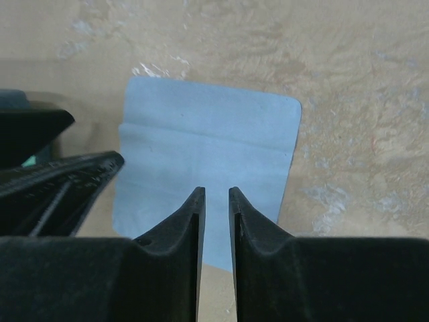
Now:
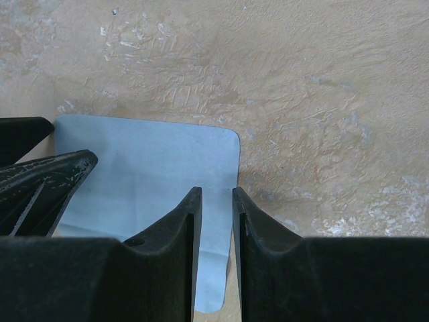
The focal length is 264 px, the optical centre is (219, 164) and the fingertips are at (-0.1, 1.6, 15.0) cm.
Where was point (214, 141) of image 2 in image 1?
[277, 108]
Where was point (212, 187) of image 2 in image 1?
[270, 151]
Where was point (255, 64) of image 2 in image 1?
[325, 39]
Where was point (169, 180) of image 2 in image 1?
[229, 141]
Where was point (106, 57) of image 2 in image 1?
[185, 26]
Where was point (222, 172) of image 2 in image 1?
[281, 137]
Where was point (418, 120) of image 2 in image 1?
out of view
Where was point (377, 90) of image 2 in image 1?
out of view
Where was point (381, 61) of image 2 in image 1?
out of view
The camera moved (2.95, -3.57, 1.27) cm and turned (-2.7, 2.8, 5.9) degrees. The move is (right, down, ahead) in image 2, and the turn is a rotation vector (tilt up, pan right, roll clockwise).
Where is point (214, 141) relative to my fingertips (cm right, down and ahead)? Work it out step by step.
Match in image 1: (277, 108)
Lens distortion: small
With the camera's turn undone = (277, 108) rotated by (2.7, -2.8, -5.9) degrees = (258, 90)
Disparity in y = 90 - 141 = -51 px
Pixels from centre = 90 - 164 = -74 px
Depth = (focal length * move down - pixels from centre * move ahead) / disparity = (264 * (-3.57) - (-74) * 1.27) / (-51) = (-942.48 - (-93.98)) / (-51) = -848.5 / (-51) = 16.6 cm
Right of the camera = (x - centre x) * depth / focal length = (214 - 219) * 16.6 / 264 = -0.3 cm
Down from the camera = (y - centre y) * depth / focal length = (141 - 164) * 16.6 / 264 = -1.4 cm
From the fingertips = (right, down, depth) - fingertips = (-0.3, -1.4, 16.6) - (-0.1, 1.6, 15.0) = (-0.2, -3.0, 1.6) cm
Between the fingers? no
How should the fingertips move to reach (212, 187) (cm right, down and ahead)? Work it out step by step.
Match in image 1: (270, 151)
Lens distortion: small
With the camera's turn undone = (270, 151) rotated by (2.7, -2.8, -5.9) degrees = (255, 134)
Disparity in y = 134 - 187 = -53 px
Pixels from centre = 134 - 164 = -30 px
Depth = (focal length * move down - pixels from centre * move ahead) / disparity = (264 * (-3.57) - (-30) * 1.27) / (-53) = (-942.48 - (-38.1)) / (-53) = -904.38 / (-53) = 17.1 cm
Right of the camera = (x - centre x) * depth / focal length = (212 - 219) * 17.1 / 264 = -0.5 cm
Down from the camera = (y - centre y) * depth / focal length = (187 - 164) * 17.1 / 264 = 1.5 cm
From the fingertips = (right, down, depth) - fingertips = (-0.5, 1.5, 17.1) - (-0.1, 1.6, 15.0) = (-0.4, -0.1, 2.1) cm
Between the fingers? maybe
